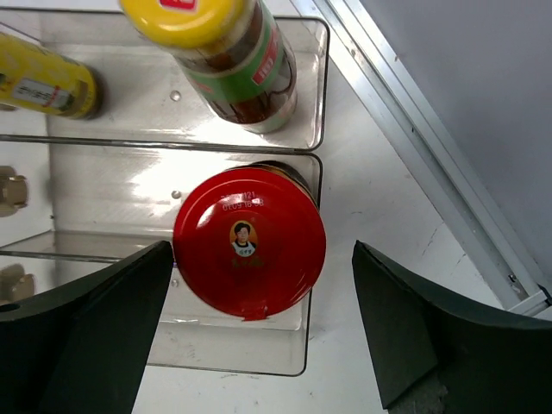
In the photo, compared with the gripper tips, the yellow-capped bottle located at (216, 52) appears higher.
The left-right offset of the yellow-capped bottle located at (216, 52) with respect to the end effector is 1 cm left.
